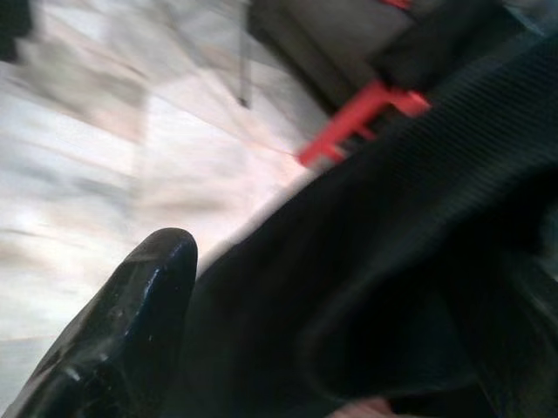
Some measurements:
how far behind the spot at pixel (182, 283), depth-wise, is the spot at pixel (51, 105) (m)?
=> That's about 0.751 m.
I want to know how far the spot at pixel (227, 208) is from the camera. Use m.
=> Estimated at 0.946 m.
Please determine how far apart the spot at pixel (85, 91) and the spot at pixel (282, 158) are. Use m.
=> Somewhere around 0.595 m.
How far away from the viewer does the spot at pixel (85, 91) sit (m)?
=> 0.895 m.
What is the distance between the camera and the spot at pixel (49, 107) (m)?
=> The depth is 0.832 m.
Need the camera-distance difference: the spot at pixel (282, 158) minus the spot at pixel (84, 231). Use m.
=> 0.457 m.
Please determine how far apart the spot at pixel (182, 283) and the spot at pixel (84, 231) are. Use m.
=> Approximately 0.766 m.
what's the real distance the spot at pixel (227, 208) to the spot at pixel (49, 107)
Use m.
=> It's about 0.481 m.
